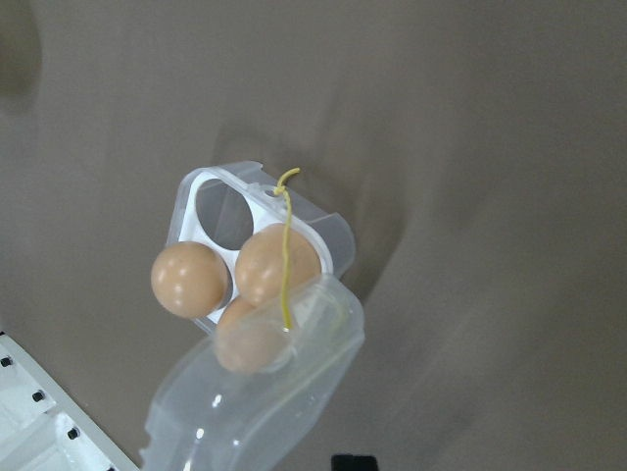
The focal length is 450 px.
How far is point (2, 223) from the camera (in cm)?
45.5
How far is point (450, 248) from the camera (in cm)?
22.5
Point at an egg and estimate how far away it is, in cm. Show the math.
Pixel: (190, 274)
Opposite edges: (157, 259), (221, 299)
Size in pixels = sqrt((221 - 157)**2 + (299 - 259)**2) = 75 px
Physical size ~ 4.3 cm
Distance = focal length * physical size / size in pixels = 450 * 4.3 / 75 = 25.8 cm
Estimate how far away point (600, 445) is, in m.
0.217
